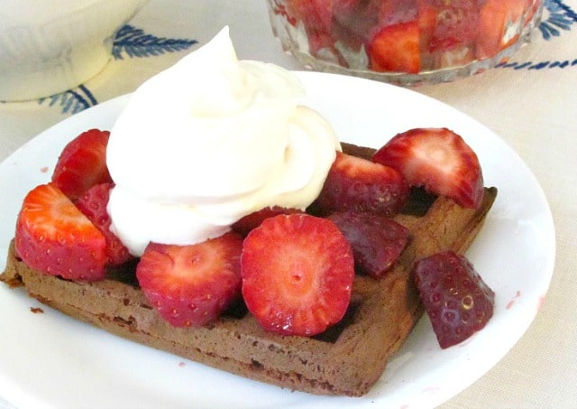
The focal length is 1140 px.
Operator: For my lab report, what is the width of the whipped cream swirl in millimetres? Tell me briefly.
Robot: The span of the whipped cream swirl from edge to edge is 59 millimeters.
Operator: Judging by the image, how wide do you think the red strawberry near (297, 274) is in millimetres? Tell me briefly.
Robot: The true width of the red strawberry near (297, 274) is 28 millimeters.
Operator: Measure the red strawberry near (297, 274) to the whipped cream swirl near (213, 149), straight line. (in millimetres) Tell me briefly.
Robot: Straight-line distance, the red strawberry near (297, 274) to the whipped cream swirl near (213, 149): 42 millimeters.
